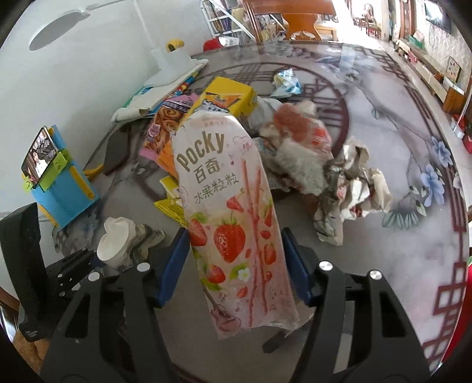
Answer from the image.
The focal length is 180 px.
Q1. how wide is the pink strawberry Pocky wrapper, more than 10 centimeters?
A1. No

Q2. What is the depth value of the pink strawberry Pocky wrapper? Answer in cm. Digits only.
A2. 10.1

